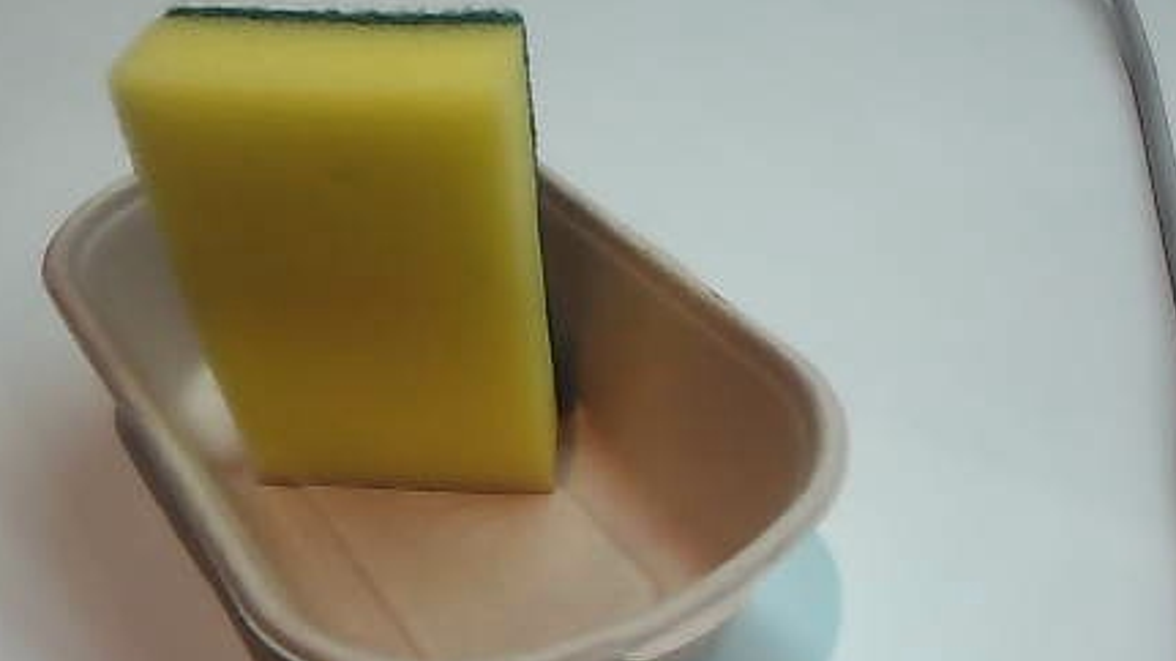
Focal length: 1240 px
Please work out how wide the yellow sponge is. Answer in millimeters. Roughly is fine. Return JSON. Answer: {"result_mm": 71}
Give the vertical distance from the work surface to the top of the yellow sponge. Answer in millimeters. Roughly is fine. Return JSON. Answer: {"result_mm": 104}
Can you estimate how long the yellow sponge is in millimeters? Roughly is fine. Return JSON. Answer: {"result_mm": 102}
